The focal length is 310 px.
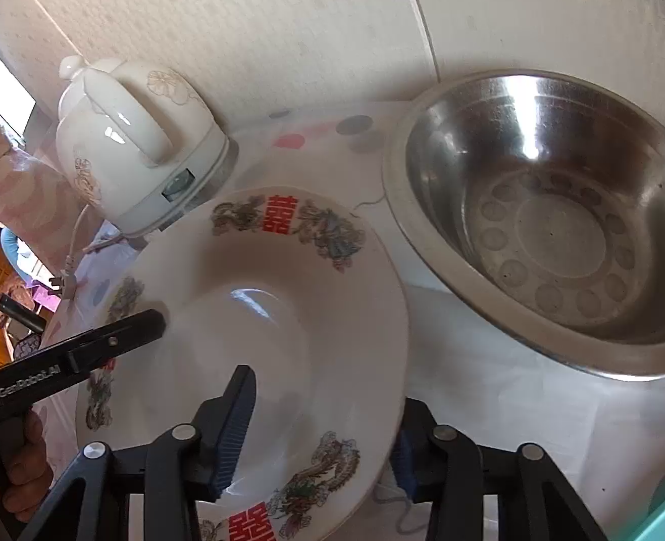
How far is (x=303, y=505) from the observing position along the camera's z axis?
0.250 ft

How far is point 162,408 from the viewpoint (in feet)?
0.454

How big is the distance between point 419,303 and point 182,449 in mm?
111

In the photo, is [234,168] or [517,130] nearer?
[517,130]

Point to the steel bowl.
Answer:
(562,220)

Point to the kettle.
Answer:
[133, 148]

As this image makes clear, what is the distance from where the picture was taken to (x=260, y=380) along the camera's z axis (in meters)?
0.134

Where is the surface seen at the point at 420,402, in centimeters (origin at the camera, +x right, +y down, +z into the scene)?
(2.9, 4.1, 9.0)

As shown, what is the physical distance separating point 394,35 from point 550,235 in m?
0.185

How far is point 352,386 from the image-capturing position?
0.326 ft

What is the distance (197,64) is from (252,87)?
6.8 cm

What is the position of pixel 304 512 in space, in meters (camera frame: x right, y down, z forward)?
(-0.007, 0.073, 0.073)

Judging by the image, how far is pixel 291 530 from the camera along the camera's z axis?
0.225 feet

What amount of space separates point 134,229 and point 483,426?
0.965 feet

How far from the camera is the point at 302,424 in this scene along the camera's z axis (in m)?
0.112

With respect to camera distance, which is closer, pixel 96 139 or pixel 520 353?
pixel 520 353

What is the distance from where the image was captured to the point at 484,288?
78 millimetres

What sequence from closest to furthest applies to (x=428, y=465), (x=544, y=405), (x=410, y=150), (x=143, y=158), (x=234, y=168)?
(x=428, y=465)
(x=544, y=405)
(x=410, y=150)
(x=143, y=158)
(x=234, y=168)

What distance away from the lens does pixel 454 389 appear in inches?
4.33
